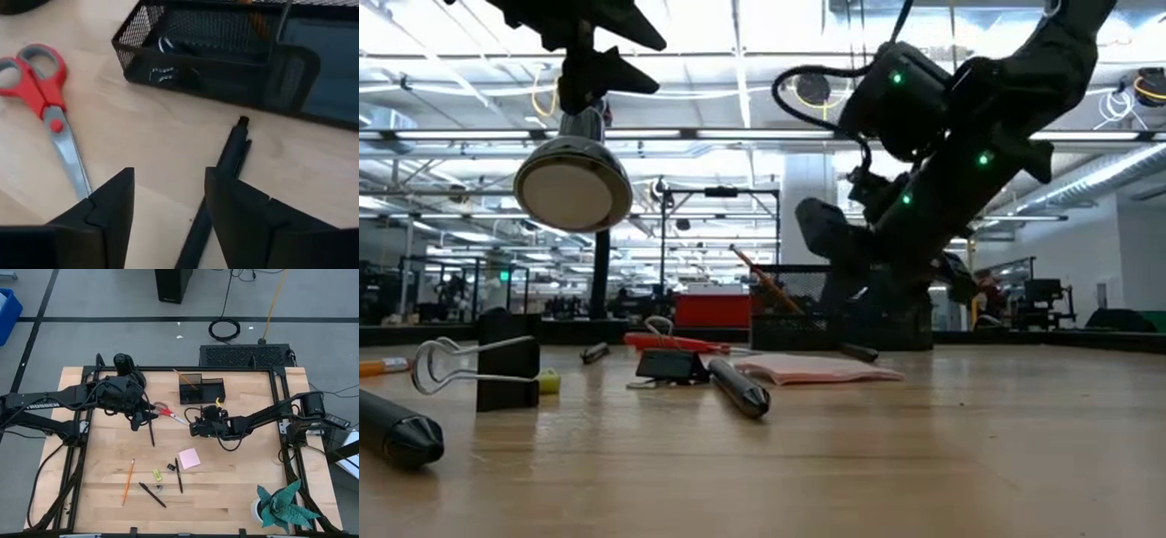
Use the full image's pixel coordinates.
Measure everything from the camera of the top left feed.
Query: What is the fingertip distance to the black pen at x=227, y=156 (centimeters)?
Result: 5
